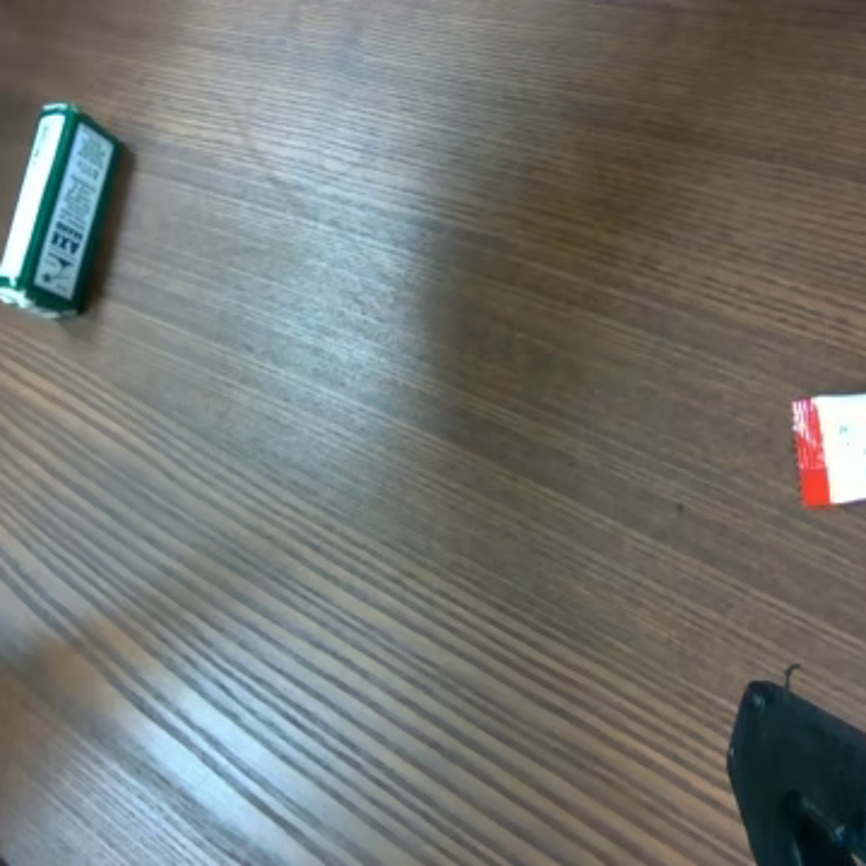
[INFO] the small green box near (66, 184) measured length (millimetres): 99
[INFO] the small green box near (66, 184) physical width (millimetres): 40
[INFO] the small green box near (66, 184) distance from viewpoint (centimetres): 38
